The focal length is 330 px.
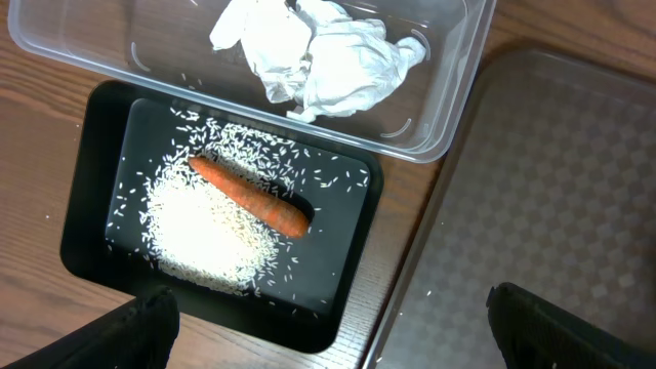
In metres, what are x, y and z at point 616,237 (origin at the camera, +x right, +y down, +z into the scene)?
(0.259, 0.048, 0.298)

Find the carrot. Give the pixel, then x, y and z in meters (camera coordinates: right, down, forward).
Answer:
(251, 195), at (-0.072, 0.009, 0.305)

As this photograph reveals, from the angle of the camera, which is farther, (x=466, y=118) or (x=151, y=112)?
(x=151, y=112)

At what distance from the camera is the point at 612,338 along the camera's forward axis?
63 mm

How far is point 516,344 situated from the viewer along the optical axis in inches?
3.29

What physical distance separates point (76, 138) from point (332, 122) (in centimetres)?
26.9

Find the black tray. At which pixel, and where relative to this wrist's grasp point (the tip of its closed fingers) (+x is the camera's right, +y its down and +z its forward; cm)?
(92, 236), offset (-24.4, 1.9, 24.4)

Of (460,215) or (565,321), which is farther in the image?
(460,215)

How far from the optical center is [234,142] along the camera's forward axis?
324mm

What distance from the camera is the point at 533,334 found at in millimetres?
76

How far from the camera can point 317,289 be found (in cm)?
33.0

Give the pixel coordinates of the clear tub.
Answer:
(450, 113)

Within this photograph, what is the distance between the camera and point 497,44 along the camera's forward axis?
297 mm

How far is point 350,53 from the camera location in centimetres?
27.8

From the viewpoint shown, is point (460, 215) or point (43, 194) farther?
point (43, 194)

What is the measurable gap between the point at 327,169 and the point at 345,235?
0.066 m

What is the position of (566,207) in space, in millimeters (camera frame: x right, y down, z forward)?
(215, 21, 301)

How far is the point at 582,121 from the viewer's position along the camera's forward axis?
29.4cm

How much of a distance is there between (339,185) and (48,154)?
0.310 metres

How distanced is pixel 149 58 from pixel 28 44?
105mm
